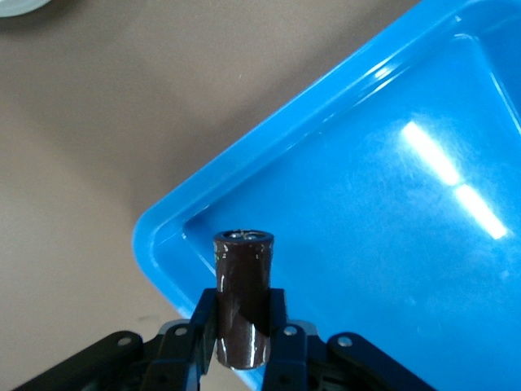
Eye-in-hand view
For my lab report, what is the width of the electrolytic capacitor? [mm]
~25 millimetres
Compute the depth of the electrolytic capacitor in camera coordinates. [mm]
~139 millimetres
